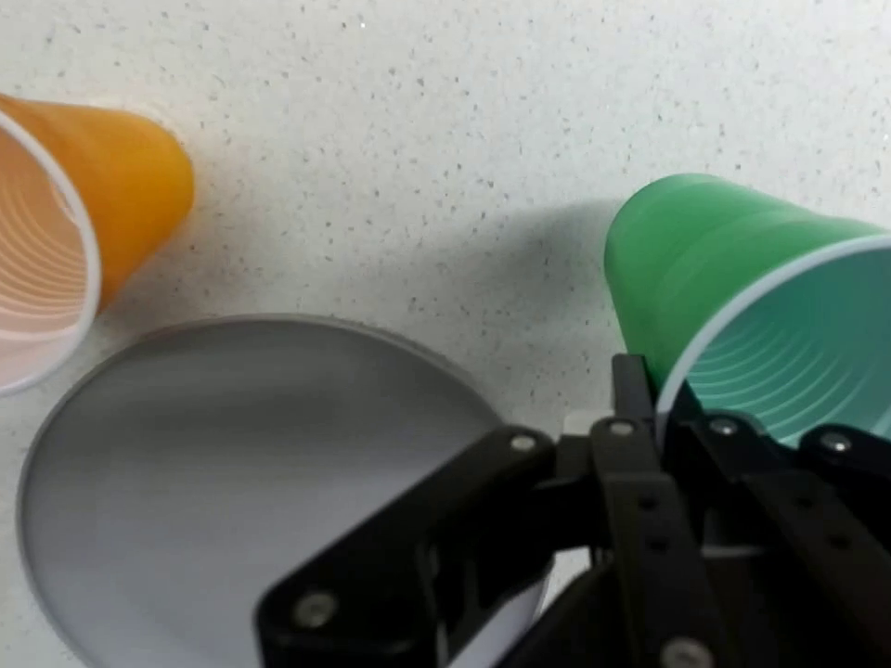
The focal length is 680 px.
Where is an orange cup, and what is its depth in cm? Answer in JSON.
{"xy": [14, 290], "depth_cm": 24.4}
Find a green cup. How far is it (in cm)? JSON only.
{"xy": [822, 321], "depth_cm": 21.2}
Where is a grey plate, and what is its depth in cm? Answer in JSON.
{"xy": [253, 428], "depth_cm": 33.4}
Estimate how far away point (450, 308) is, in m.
0.321
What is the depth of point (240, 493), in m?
0.346
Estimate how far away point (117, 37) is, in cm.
27.3
